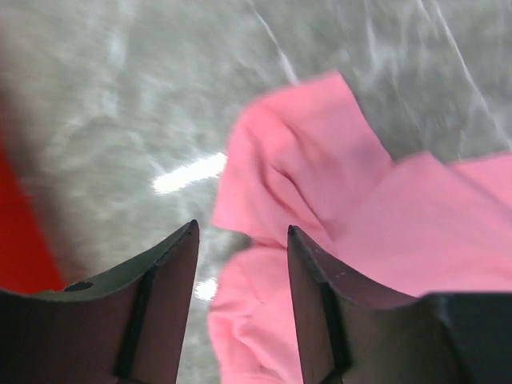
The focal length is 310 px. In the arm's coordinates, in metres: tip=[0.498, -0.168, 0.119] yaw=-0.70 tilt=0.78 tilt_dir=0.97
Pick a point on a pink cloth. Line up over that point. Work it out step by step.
Pink cloth: pixel (420, 224)
Spot straight below the gripper: (261, 203)
Offset right in the image: about 0.122 m
Offset up in the image: about -0.013 m
Image right, in the arm's axes = (cos(yaw), sin(yaw)) = (cos(-0.70), sin(-0.70)) = (0.765, -0.644)
Image up, in the arm's axes = (-sin(yaw), cos(yaw)) = (0.644, 0.765)
Move = offset right * image right + offset up * image up = 0.122 * (0.765, -0.644) + (-0.013) * (0.644, 0.765) = (0.085, -0.089) m
Goal = tip + move = (0.498, -0.168) + (0.085, -0.089) = (0.583, -0.257) m
Length of the move = sqrt(0.085^2 + (-0.089)^2) = 0.123 m
Already lined up (within 0.02 m)? 0.123 >= 0.02, so no
